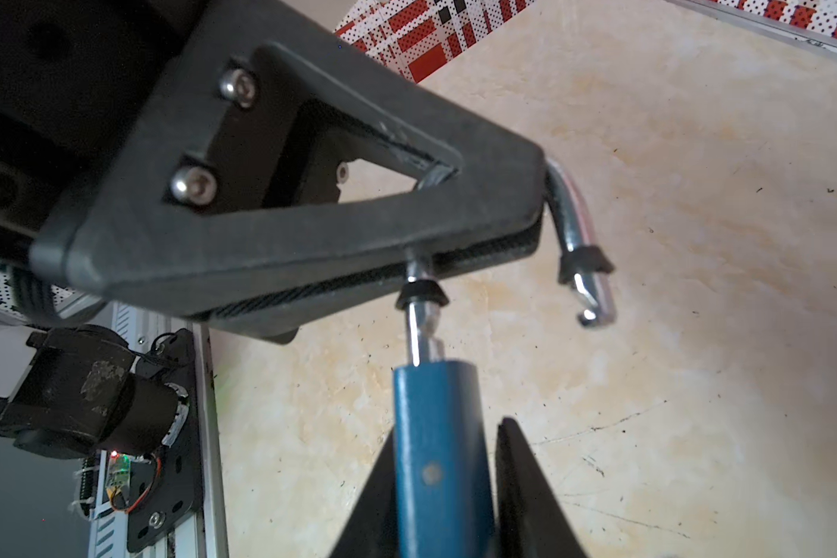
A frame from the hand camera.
The camera is separated from the blue padlock at column 438, row 459 by 6.2 centimeters.
